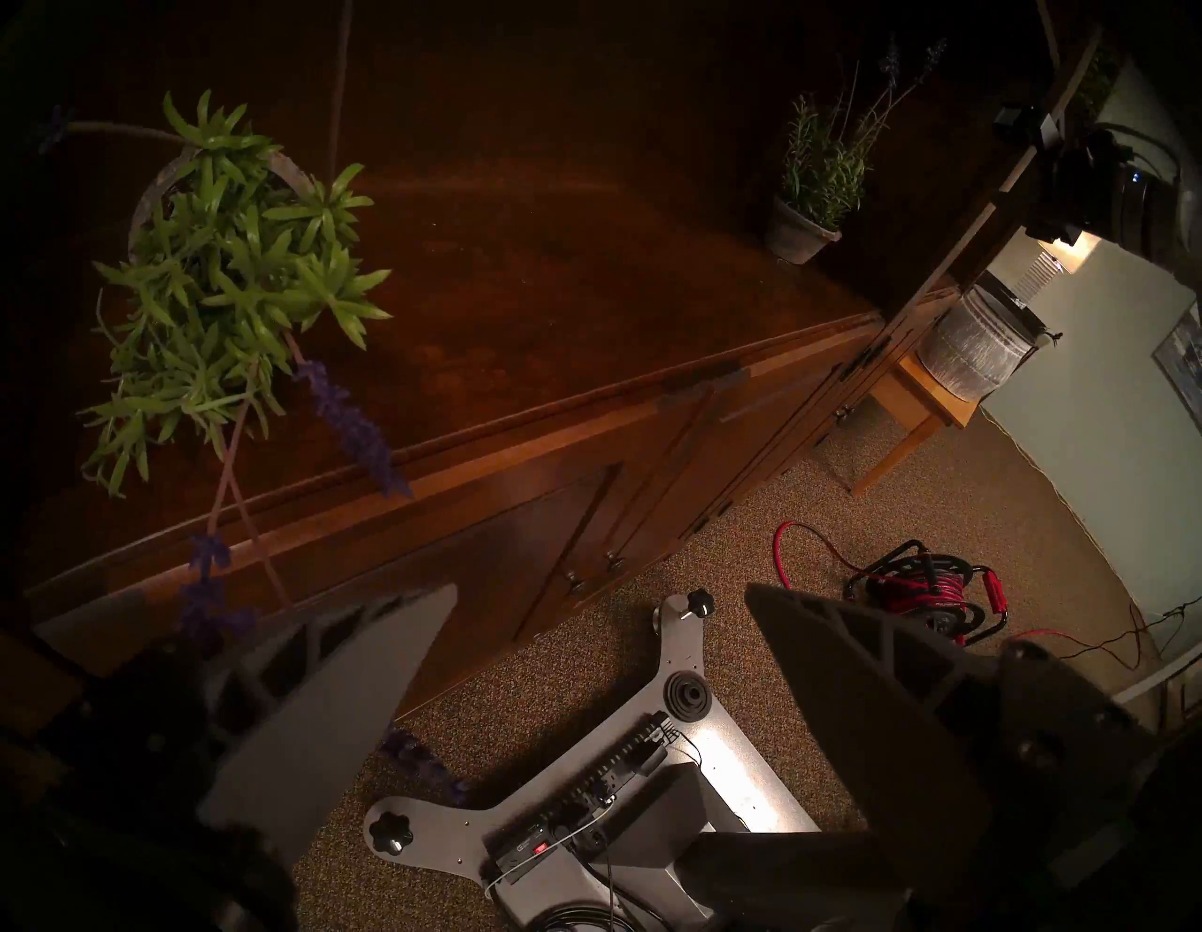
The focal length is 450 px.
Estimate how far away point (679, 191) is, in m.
0.575
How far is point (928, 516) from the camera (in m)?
1.676
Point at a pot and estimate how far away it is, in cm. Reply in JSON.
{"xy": [795, 237], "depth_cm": 51.9}
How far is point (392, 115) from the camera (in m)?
0.321
